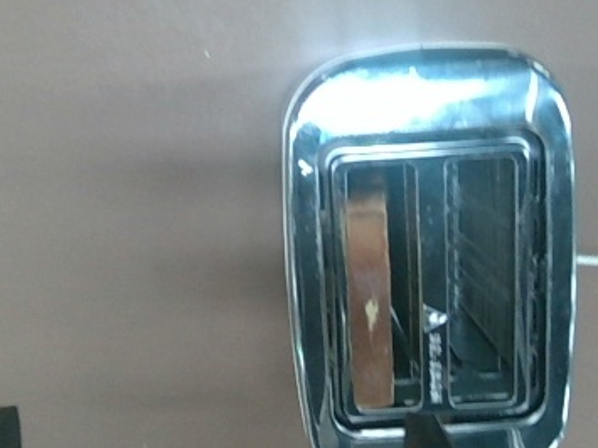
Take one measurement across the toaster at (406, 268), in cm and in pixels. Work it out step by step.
Actual span ~ 15.6 cm
Endpoints: (285, 272), (574, 263)
Span in pixels = sqrt((574 - 285)**2 + (272 - 263)**2) = 289 px
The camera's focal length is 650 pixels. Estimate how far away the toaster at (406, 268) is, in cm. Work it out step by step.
Depth = focal length * actual span / span in pixels = 650 * 15.6 / 289 = 35.1 cm
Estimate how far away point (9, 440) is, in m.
0.144
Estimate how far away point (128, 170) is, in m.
0.529
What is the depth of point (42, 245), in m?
0.541
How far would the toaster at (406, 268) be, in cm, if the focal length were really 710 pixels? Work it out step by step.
Depth = focal length * actual span / span in pixels = 710 * 15.6 / 289 = 38.3 cm
